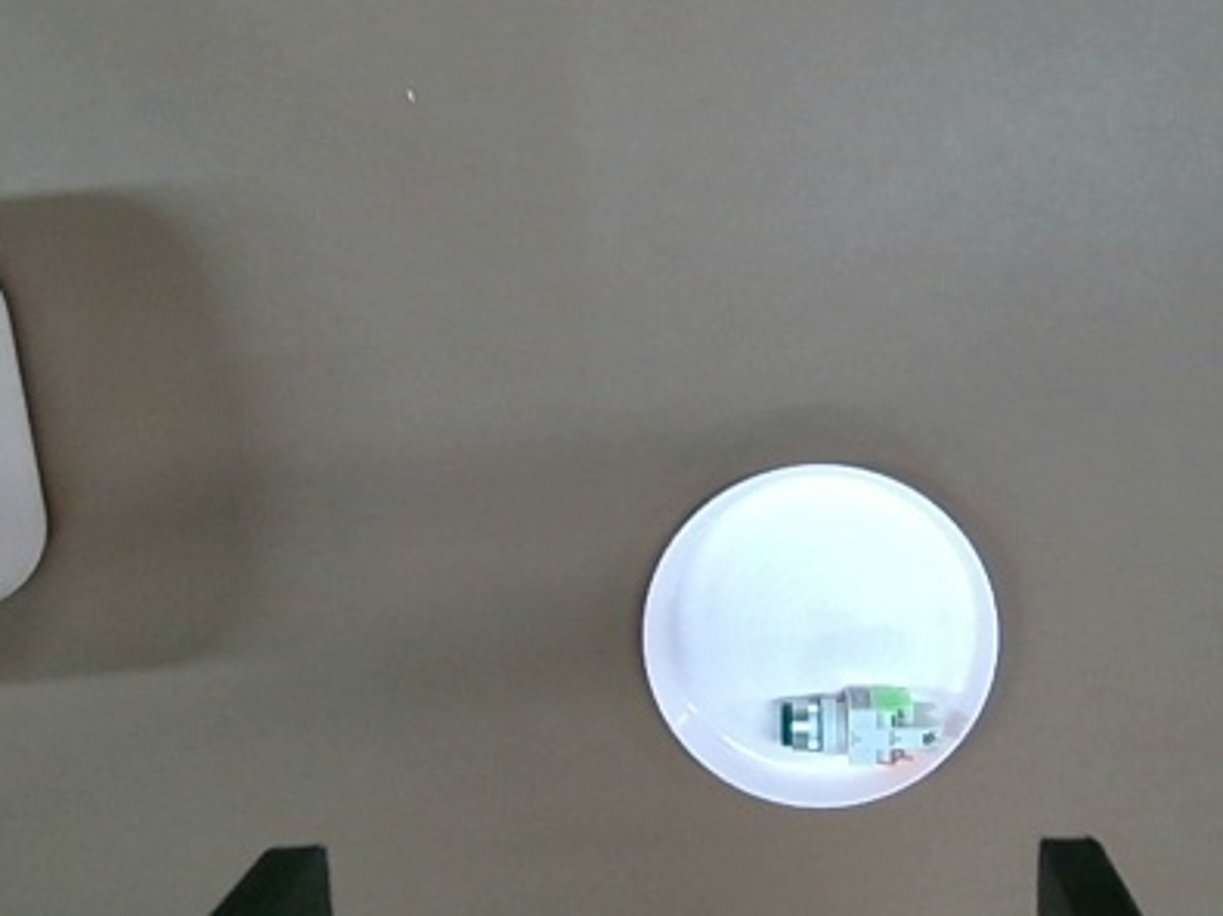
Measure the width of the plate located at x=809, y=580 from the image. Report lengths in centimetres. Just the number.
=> 18.4
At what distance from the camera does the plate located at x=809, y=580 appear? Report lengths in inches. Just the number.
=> 24.8
